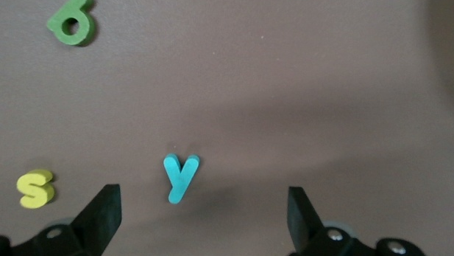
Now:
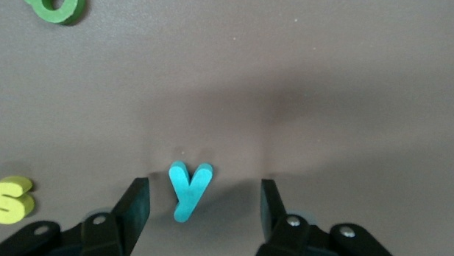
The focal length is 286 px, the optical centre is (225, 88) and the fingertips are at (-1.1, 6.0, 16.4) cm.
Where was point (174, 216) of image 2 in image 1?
[168, 198]
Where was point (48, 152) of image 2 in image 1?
[66, 149]
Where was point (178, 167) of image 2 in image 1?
[171, 158]
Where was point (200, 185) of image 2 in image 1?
[189, 173]
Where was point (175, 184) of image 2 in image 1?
[169, 172]
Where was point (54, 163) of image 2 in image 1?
[70, 158]
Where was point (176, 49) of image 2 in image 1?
[167, 62]
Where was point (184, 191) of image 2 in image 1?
[176, 177]
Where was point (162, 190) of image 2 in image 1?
[159, 176]
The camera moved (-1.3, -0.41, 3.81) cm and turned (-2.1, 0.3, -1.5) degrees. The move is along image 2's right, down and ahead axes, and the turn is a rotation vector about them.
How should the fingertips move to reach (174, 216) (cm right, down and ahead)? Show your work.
Match in image 1: (168, 198)
Lens distortion: small
Without the rotation = (168, 198) rotated by (2.1, -0.3, 1.5) degrees = (165, 185)
Shift in y = 185 - 216 = -31 px
Pixels from centre = 185 - 88 = 97 px
Depth = (focal length * move down - pixels from centre * move ahead) / shift = (286 * (-0.41) - 97 * 3.81) / (-31) = (-117.26 - 369.57) / (-31) = -486.83 / (-31) = 15.7 cm
Right of the camera = (x - centre x) * depth / focal length = (174 - 225) * 15.7 / 286 = -2.8 cm
Down from the camera = (y - centre y) * depth / focal length = (216 - 88) * 15.7 / 286 = 7.0 cm
From the fingertips = (right, down, depth) - fingertips = (-2.8, 7.0, 15.7) - (-1.1, 6.0, 16.4) = (-1.7, 1.0, -0.7) cm
Between the fingers? yes
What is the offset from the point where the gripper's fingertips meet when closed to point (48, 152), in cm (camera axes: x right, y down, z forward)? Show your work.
Match in image 1: (66, 149)
Lens distortion: small
Without the rotation = (66, 149) rotated by (2.1, -0.3, 1.5) degrees = (64, 134)
Shift in y = 134 - 152 = -18 px
Pixels from centre = 134 - 88 = 46 px
Depth = (focal length * move down - pixels from centre * move ahead) / shift = (286 * (-0.41) - 46 * 3.81) / (-18) = (-117.26 - 175.26) / (-18) = -292.52 / (-18) = 16.3 cm
Right of the camera = (x - centre x) * depth / focal length = (48 - 225) * 16.3 / 286 = -10.1 cm
Down from the camera = (y - centre y) * depth / focal length = (152 - 88) * 16.3 / 286 = 3.6 cm
From the fingertips = (right, down, depth) - fingertips = (-10.1, 3.6, 16.3) - (-1.1, 6.0, 16.4) = (-9.0, -2.4, -0.1) cm
Between the fingers? no
